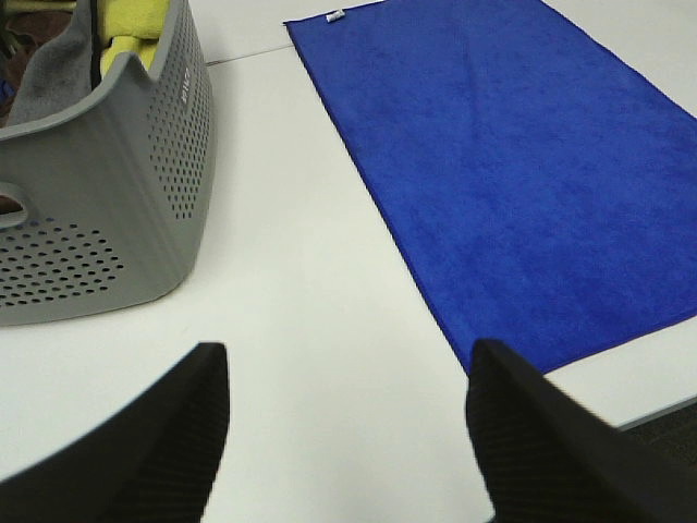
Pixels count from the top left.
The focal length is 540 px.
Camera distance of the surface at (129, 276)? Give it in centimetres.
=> Depth: 42.3 centimetres.
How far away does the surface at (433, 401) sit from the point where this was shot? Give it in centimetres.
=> 37.7 centimetres from the camera.
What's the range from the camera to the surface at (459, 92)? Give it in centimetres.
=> It's 60.7 centimetres away.
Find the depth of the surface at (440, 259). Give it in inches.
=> Maybe 18.0 inches.
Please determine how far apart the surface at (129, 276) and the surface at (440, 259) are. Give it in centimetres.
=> It comes to 25.2 centimetres.
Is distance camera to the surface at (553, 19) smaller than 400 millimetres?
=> no
